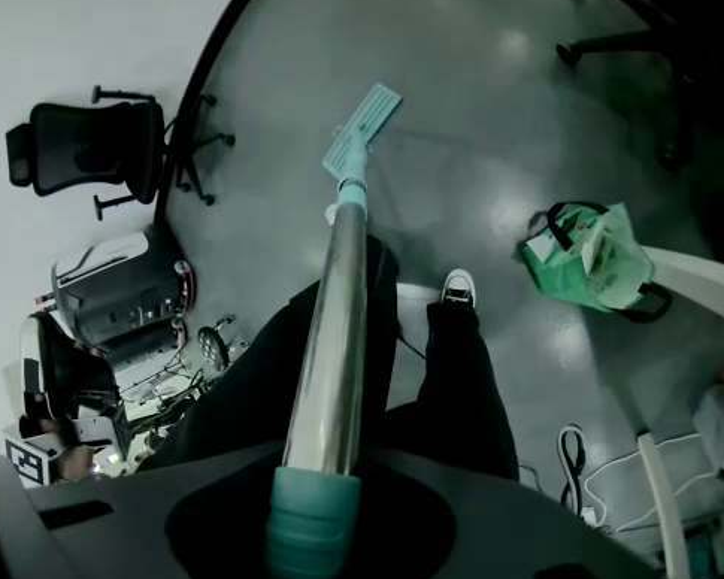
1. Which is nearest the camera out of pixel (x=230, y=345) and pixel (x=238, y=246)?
pixel (x=238, y=246)
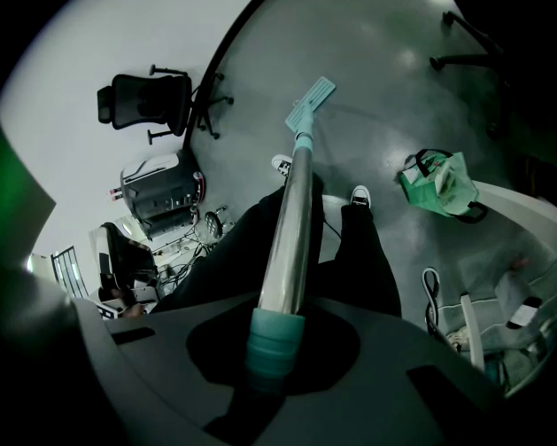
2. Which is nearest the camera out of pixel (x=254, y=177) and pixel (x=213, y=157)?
pixel (x=254, y=177)
